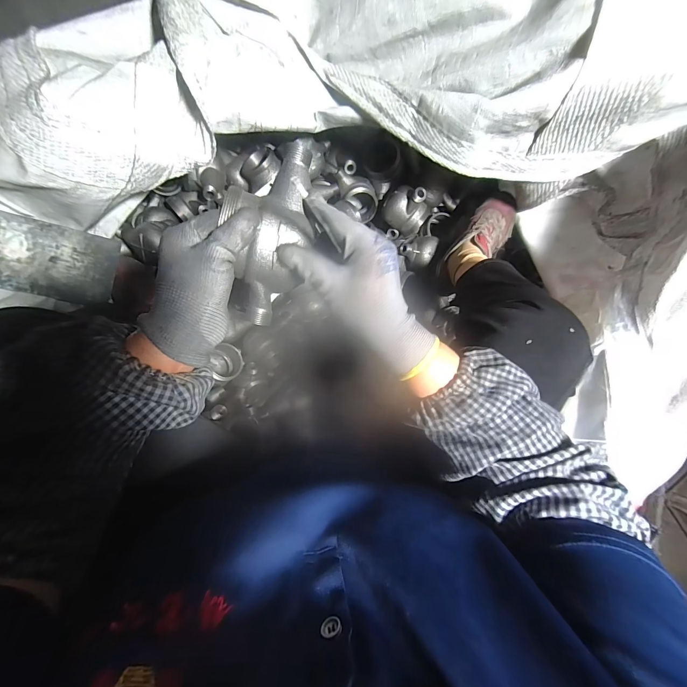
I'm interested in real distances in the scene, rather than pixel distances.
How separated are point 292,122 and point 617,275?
55.1 centimetres

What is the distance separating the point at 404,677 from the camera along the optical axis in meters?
0.151

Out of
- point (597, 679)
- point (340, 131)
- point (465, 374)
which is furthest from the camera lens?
point (340, 131)

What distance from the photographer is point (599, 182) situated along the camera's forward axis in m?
0.584

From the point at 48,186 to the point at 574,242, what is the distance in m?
0.885

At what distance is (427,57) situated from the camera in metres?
0.461

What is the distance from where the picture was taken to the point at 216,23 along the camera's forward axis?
486 millimetres

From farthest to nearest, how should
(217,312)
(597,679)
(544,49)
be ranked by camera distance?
(544,49), (217,312), (597,679)

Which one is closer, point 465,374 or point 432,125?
point 465,374

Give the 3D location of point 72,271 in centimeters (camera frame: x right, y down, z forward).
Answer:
(-44.3, -11.8, 52.2)

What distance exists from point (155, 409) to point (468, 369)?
24.3cm

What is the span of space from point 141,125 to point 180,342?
37.2cm

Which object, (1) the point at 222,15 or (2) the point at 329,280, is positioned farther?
(1) the point at 222,15

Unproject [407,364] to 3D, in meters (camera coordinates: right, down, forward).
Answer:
(0.052, 0.017, 0.260)

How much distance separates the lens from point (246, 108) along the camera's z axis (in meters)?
0.495

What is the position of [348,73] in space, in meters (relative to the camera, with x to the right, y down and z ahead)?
(0.008, -0.430, 0.508)

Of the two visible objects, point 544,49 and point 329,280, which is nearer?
point 329,280

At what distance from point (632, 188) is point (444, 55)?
38.3cm

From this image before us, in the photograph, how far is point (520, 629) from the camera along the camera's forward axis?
0.549 feet

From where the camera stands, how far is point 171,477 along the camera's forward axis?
0.974ft

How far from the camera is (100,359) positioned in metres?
0.201

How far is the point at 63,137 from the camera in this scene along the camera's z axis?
0.387m

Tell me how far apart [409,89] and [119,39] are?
16.60 inches
